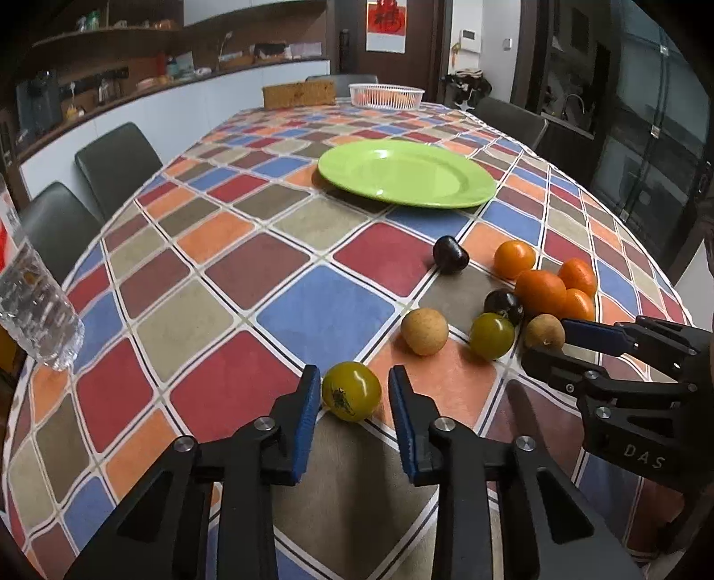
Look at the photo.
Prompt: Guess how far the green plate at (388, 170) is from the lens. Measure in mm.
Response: 323

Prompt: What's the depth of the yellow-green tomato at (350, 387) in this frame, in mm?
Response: 118

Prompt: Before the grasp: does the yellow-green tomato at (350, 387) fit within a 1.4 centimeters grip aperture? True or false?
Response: false

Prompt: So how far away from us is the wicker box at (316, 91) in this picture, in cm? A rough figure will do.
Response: 74

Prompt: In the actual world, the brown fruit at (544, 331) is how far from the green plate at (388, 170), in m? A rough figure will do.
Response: 0.27

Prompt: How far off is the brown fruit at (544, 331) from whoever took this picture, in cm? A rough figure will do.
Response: 14

